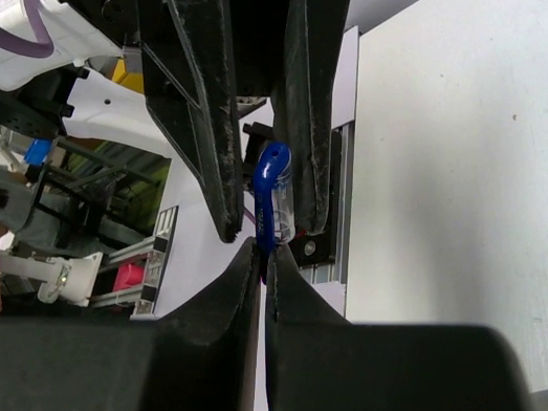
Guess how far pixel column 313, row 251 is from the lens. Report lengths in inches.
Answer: Measured from the camera, pixel column 313, row 251 is 21.4 inches away.
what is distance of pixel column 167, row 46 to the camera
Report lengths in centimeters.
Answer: The distance between the lens and pixel column 167, row 46 is 14.6 centimeters.
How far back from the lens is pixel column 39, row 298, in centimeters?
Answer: In camera coordinates, pixel column 39, row 298 has a depth of 105.3 centimeters.
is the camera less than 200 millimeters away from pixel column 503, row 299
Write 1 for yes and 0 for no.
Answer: 0
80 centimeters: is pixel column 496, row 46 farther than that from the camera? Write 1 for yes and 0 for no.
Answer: 0
